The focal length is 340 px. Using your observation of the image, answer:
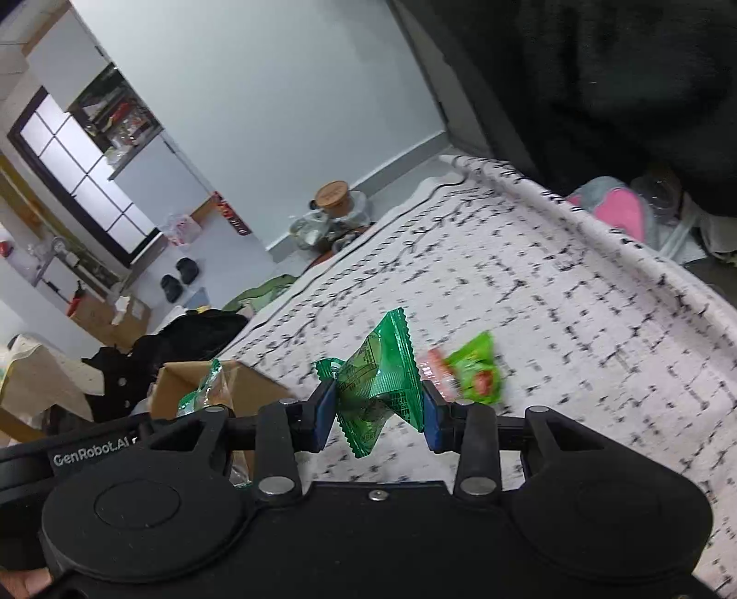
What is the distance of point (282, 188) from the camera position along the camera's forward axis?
124.2 centimetres

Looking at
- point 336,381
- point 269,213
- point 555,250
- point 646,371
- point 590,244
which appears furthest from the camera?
point 269,213

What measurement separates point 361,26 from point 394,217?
1015mm

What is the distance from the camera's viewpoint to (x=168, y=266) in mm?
2044

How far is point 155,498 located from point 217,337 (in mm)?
1136

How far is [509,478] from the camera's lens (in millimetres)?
207

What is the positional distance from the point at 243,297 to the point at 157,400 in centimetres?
109.1

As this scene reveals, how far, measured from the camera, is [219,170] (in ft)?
3.608

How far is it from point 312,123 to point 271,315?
96.8 centimetres

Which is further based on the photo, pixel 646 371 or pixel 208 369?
pixel 208 369

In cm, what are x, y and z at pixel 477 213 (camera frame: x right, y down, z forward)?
(10.8, -9.8, 35.8)

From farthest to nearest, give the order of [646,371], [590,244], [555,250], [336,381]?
[555,250] → [590,244] → [646,371] → [336,381]

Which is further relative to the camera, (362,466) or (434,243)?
(434,243)

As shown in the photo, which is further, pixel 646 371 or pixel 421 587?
pixel 646 371

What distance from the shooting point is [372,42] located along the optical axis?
0.992 metres

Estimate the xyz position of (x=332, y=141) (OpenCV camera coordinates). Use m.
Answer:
(-0.177, -0.614, 1.198)

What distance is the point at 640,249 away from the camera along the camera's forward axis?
197 millimetres

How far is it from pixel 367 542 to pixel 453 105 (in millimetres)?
1383

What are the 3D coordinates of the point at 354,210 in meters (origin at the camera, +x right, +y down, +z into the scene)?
(-0.088, -0.339, 1.232)

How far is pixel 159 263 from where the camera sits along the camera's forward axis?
2.206 metres

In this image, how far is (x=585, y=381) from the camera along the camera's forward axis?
219mm

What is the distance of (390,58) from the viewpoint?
105.8 cm

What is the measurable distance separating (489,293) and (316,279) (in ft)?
0.730
